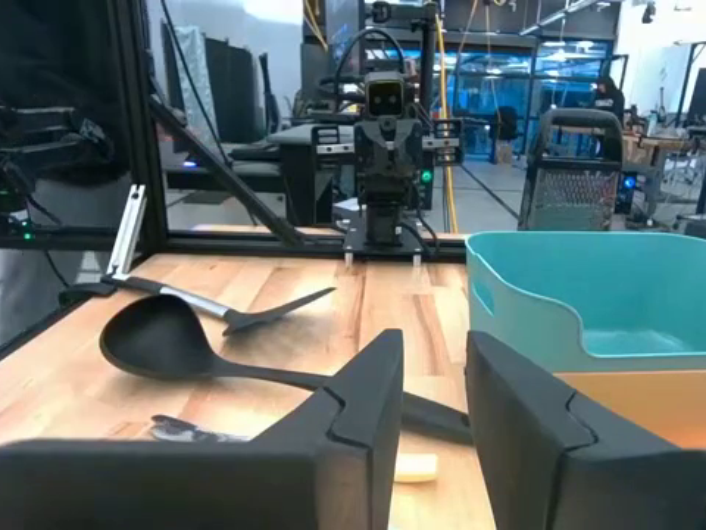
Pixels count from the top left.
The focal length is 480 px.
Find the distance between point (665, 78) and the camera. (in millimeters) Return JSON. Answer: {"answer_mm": 4932}
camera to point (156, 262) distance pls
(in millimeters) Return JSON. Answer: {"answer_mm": 740}
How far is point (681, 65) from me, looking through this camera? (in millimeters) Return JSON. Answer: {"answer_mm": 4815}
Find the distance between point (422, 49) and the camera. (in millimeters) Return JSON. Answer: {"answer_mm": 1493}
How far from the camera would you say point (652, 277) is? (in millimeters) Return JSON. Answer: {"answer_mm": 497}
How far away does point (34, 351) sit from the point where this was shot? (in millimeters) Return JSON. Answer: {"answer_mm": 493}
